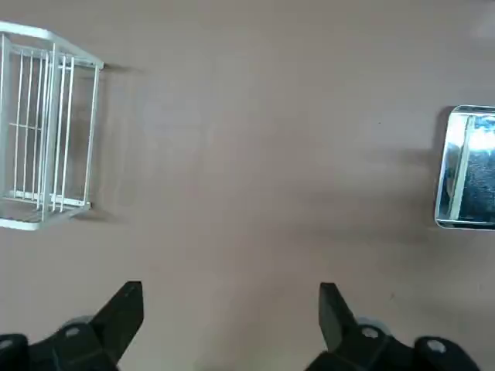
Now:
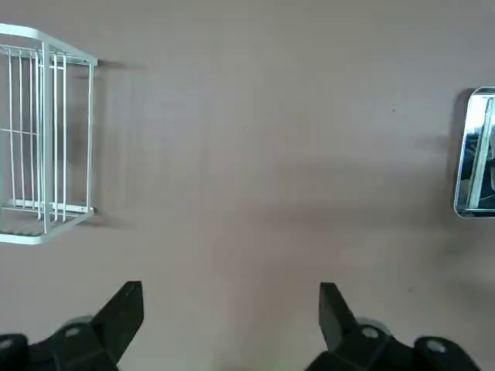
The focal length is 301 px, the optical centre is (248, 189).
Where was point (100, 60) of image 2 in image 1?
[105, 64]
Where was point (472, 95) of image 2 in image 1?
[452, 112]
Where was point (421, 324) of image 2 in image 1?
[401, 332]
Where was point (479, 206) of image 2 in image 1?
[459, 218]
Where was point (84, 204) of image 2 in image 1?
[81, 198]
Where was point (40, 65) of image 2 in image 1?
[50, 65]
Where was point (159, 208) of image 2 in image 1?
[153, 205]
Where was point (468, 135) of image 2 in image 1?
[448, 150]
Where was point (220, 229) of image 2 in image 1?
[210, 229]
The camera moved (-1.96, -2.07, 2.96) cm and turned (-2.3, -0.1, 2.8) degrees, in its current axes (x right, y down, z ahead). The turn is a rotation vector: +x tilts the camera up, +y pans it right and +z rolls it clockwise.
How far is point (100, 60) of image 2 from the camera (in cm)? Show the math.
Match in image 1: (105, 64)
Lens distortion: small
Corrected for the turn = (105, 64) rotated by (2.3, 0.1, -2.8) degrees = (97, 57)
Disparity in x = 97 - 100 = -3 px, too small to triangulate
Estimated depth ≈ 58.3 cm
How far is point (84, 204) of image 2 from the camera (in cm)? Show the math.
Match in image 1: (81, 198)
Lens distortion: small
Corrected for the turn = (81, 198) rotated by (2.3, 0.1, -2.8) degrees = (82, 194)
Disparity in y = 194 - 204 = -10 px
Pixels from centre = 194 - 189 = 5 px
Depth = (focal length · move down - pixels from centre · move ahead) / disparity = (301 · (-2.07) - 5 · 2.96) / (-10) = (-623.07 - 14.8) / (-10) = -637.87 / (-10) = 63.8 cm
